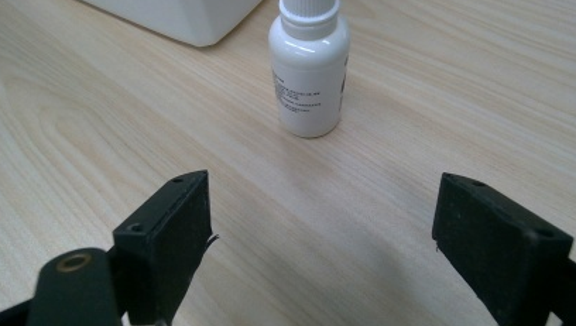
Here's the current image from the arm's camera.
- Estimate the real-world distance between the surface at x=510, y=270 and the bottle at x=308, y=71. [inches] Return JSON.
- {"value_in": 3.4}
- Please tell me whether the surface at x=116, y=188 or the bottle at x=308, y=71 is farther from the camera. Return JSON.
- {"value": "surface at x=116, y=188"}
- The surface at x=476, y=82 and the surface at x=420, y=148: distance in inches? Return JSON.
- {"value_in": 2.2}
